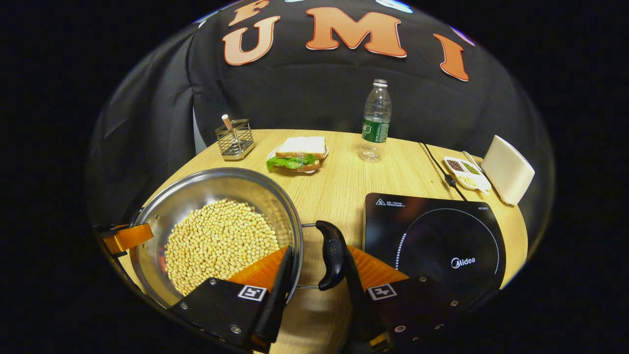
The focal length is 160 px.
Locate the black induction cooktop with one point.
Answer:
[432,236]

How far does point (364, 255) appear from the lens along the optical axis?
0.370 ft

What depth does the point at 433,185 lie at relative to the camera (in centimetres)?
27.6

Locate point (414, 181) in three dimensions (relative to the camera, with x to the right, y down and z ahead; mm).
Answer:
(215, 1, 294)

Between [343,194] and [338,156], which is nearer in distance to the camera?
[343,194]

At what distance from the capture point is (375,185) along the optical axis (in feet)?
0.943

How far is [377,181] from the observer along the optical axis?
0.298m

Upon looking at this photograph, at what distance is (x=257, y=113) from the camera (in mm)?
574

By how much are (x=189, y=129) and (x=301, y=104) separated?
581mm

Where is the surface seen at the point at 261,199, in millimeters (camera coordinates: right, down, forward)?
(-74, 28, 203)

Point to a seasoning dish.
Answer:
(464, 172)

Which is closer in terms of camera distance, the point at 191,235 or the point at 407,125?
the point at 191,235

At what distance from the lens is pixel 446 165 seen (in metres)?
0.325

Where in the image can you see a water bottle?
(376, 123)

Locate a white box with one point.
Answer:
(508, 169)

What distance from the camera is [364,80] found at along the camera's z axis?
39.6 centimetres

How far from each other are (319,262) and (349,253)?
7.4cm

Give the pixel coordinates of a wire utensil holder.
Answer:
(235, 137)

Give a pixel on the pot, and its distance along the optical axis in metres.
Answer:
(196, 191), 0.202 metres

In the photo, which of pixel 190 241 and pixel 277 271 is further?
pixel 190 241

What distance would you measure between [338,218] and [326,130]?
1.407 feet

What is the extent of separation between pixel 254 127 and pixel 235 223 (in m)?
0.562

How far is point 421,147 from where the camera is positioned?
424 millimetres
